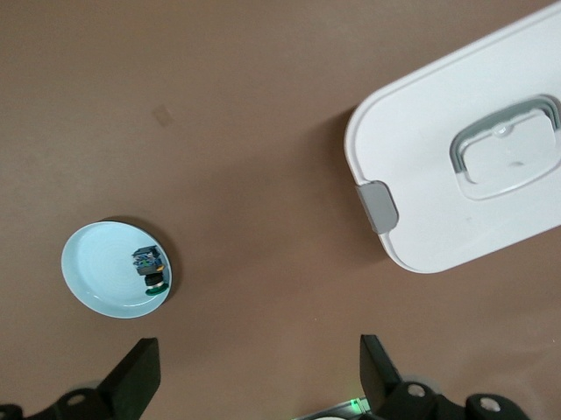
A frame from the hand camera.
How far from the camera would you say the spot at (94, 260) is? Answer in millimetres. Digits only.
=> 584
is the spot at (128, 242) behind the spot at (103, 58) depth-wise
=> Yes.
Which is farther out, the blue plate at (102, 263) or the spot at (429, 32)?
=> blue plate at (102, 263)
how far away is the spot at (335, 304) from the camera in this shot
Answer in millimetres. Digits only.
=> 615
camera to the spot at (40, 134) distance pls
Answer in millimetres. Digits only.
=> 520
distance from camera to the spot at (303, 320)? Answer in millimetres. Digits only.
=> 627
